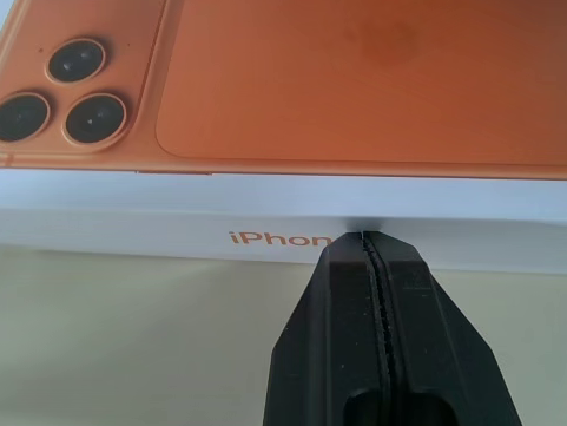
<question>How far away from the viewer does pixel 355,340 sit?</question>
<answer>62 mm.</answer>
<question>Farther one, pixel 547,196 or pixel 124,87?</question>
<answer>Pixel 124,87.</answer>
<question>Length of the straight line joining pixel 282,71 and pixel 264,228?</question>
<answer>34 mm.</answer>
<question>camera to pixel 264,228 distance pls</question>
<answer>95 mm.</answer>
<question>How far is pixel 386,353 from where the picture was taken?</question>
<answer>62 mm.</answer>
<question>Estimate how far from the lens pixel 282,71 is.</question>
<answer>99 mm.</answer>
